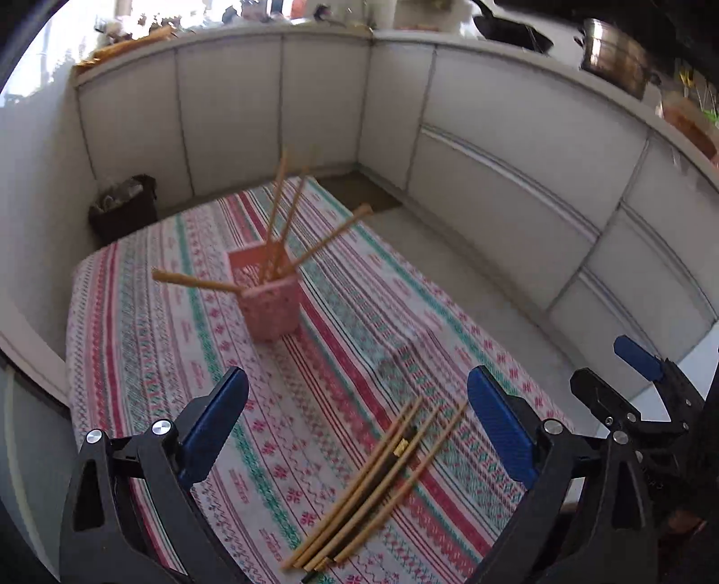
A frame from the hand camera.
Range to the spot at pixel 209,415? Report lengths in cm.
7.6 cm
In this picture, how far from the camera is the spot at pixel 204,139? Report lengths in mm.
811 mm
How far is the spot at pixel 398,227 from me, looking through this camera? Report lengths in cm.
107.7 cm
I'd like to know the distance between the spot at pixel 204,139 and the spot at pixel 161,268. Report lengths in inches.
29.0 in
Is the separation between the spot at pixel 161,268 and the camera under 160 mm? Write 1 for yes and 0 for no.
0
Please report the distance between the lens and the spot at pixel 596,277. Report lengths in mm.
537 mm
